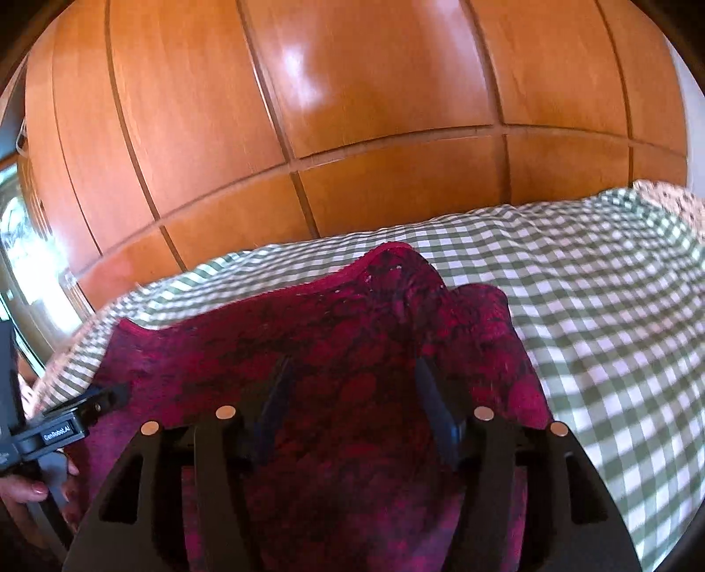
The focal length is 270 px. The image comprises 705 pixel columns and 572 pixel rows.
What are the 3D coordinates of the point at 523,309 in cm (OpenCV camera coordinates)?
(16.6, 1.4, 22.8)

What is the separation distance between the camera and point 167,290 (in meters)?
0.511

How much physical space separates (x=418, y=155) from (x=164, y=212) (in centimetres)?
56.3

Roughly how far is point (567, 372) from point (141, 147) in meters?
0.793

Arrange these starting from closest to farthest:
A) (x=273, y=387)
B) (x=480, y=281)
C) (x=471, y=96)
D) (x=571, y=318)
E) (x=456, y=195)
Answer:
1. (x=273, y=387)
2. (x=571, y=318)
3. (x=480, y=281)
4. (x=471, y=96)
5. (x=456, y=195)

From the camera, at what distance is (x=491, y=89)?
1.097ft

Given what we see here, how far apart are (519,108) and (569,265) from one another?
1.069ft

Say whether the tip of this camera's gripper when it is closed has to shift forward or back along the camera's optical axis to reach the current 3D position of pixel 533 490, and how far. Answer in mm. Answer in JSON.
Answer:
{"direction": "back", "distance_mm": 80}

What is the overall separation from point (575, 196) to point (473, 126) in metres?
0.307

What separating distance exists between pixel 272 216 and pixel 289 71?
290 millimetres

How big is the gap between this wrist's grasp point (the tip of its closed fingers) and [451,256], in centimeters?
24.7

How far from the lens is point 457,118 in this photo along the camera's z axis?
0.381 m

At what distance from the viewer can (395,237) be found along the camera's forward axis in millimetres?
398

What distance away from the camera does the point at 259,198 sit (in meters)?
0.495

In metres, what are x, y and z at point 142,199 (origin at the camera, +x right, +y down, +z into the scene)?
(-0.504, -0.227, 0.483)

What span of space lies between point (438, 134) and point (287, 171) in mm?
283

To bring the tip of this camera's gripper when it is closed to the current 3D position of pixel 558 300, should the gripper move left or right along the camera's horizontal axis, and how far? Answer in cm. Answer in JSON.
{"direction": "right", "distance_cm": 21.1}

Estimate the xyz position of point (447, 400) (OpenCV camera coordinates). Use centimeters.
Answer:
(3.2, 3.5, 8.2)

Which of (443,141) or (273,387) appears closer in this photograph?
(273,387)

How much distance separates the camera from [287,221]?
52.3cm

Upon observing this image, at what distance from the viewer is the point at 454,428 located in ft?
0.228

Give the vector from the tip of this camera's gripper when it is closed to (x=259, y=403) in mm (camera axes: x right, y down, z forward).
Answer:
(-32, 0, -47)

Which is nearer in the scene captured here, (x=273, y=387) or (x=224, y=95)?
(x=273, y=387)

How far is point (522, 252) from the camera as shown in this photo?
0.297 meters

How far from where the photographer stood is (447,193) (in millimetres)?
474

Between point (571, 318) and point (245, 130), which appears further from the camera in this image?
point (245, 130)

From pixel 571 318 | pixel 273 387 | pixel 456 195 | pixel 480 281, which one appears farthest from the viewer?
pixel 456 195
